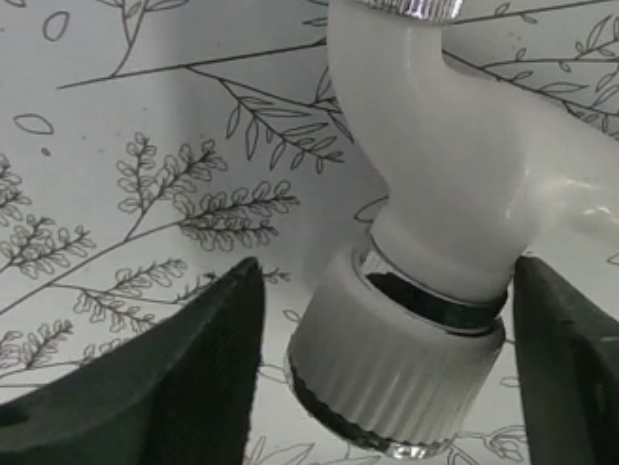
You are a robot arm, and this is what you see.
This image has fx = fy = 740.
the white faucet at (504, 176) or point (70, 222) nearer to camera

The white faucet at (504, 176) sits closer.

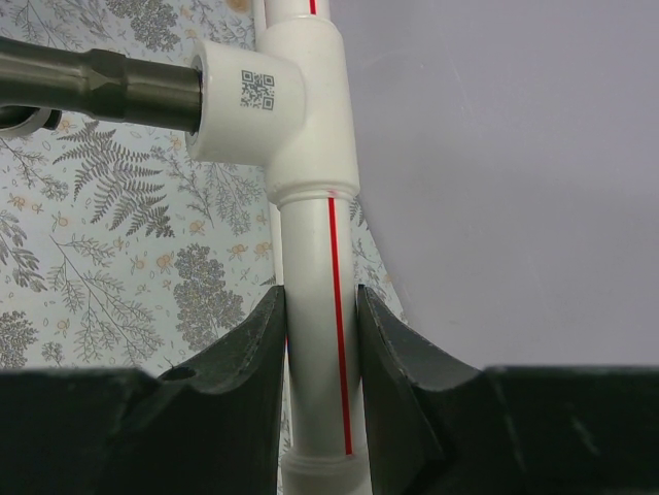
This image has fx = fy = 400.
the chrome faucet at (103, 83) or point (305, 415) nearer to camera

The chrome faucet at (103, 83) sits closer.

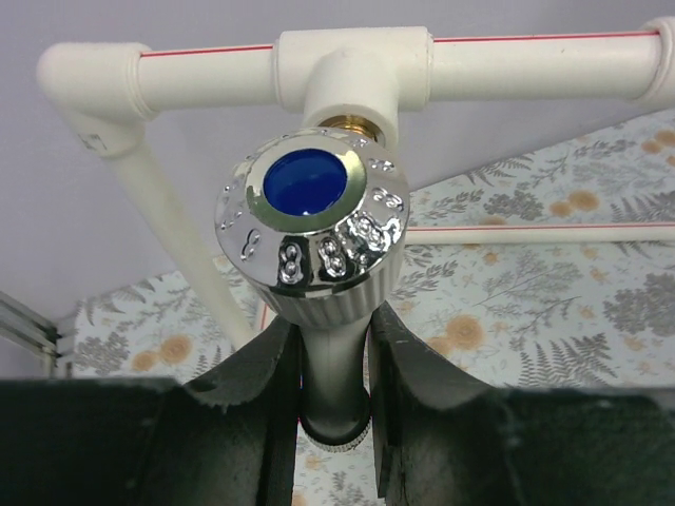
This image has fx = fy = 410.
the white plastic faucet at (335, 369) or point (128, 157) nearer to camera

The white plastic faucet at (335, 369) sits closer.

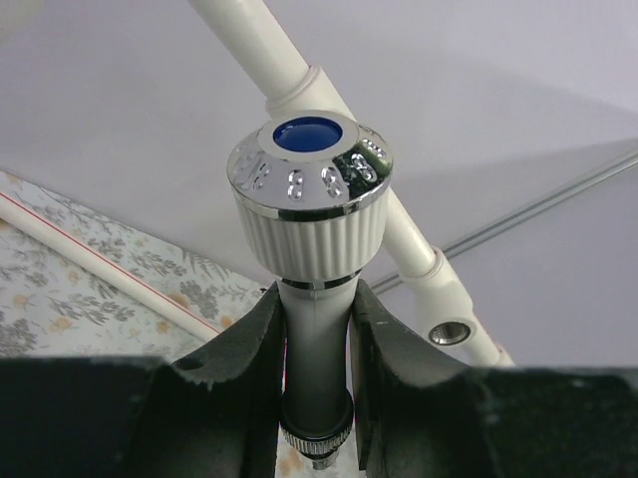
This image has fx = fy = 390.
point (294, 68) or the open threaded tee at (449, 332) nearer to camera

Point (294, 68) sits closer.

